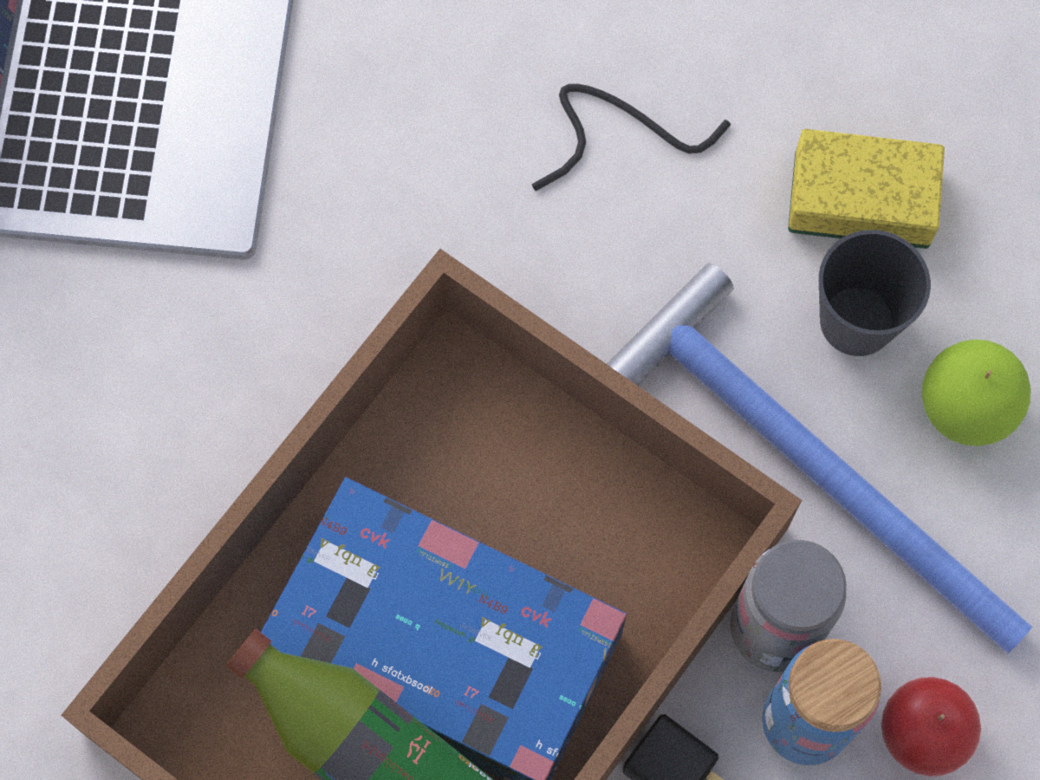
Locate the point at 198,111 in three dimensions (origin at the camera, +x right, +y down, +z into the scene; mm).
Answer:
(-235, -204, 1567)

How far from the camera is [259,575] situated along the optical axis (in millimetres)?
1467

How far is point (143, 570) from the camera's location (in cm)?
147.1

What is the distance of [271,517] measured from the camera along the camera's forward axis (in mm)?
1463

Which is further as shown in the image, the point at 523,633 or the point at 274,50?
the point at 274,50

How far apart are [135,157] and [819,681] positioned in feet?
2.064

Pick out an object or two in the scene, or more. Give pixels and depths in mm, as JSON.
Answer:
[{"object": "hammer", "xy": [807, 450], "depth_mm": 1474}, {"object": "bottle", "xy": [344, 720], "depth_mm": 1318}]

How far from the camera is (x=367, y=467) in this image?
1.492 m

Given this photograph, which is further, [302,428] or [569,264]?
[569,264]

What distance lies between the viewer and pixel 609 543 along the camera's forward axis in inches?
58.08

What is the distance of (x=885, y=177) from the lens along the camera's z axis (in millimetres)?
1525

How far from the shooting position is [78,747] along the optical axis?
1433mm

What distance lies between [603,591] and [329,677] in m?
0.224

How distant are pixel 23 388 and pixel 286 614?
0.903ft

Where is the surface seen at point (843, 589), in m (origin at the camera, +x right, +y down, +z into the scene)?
(0.202, 0.125, 1.336)

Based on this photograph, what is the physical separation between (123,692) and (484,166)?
1.510 feet

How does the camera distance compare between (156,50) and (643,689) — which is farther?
(156,50)

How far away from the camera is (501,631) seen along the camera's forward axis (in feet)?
4.555
